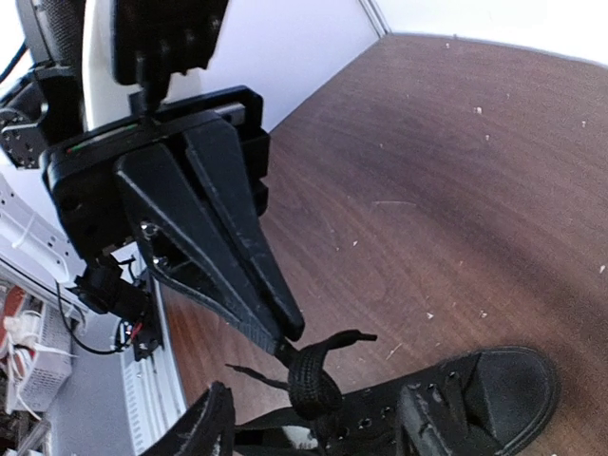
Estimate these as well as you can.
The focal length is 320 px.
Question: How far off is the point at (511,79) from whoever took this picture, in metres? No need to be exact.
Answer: About 0.35 m from the camera.

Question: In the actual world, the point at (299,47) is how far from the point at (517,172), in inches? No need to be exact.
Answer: 20 in or so.

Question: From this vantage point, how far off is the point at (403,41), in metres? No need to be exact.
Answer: 0.57 m.

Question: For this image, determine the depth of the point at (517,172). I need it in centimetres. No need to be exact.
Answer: 28 cm, roughly.

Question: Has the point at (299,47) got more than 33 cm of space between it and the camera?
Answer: yes

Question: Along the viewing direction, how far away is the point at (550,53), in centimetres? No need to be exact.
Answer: The point at (550,53) sits about 34 cm away.

